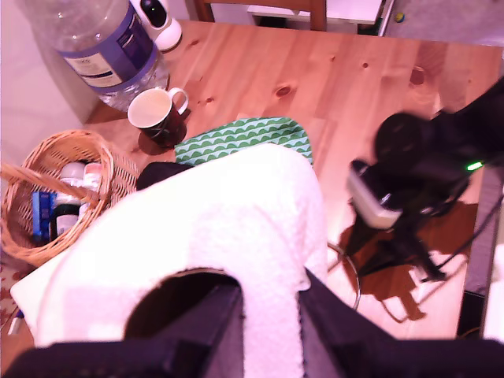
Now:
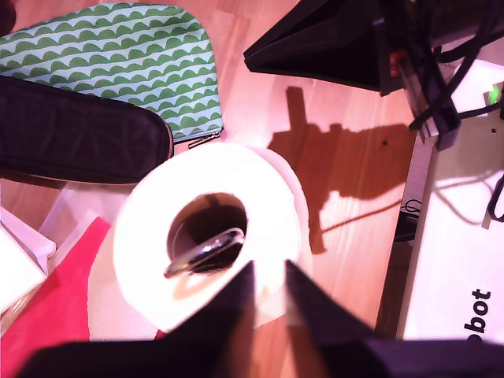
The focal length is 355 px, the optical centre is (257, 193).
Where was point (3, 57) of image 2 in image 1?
[181, 153]
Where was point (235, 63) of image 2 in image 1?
[326, 151]
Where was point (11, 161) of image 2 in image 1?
hidden
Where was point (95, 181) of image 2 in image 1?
hidden
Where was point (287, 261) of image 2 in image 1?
moved
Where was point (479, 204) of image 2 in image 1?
out of view
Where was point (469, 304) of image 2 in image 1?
out of view
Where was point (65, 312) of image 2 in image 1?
hidden
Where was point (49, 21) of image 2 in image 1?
[208, 132]
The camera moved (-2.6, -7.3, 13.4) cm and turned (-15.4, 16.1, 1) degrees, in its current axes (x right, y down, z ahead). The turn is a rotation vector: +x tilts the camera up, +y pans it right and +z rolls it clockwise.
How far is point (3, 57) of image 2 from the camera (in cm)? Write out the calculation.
In image 1: (181, 153)
Lens distortion: small
Corrected for the turn = (181, 153) rotated by (15.4, -16.1, -1) degrees = (54, 42)
Parallax in x = 54 − 3 = 51 px
Pixels from centre = 54 − 257 = -203 px
Depth = (focal length × move right − pixels from centre × move ahead) / parallax = (355 × (-2.6) − (-203) × 13.4) / 51 = (-923 − (-2720.2)) / 51 = 1797.2 / 51 = 35.2 cm
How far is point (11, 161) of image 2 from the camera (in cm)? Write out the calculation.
In image 1: hidden, so can't triangulate
Depth ≈ 35.3 cm
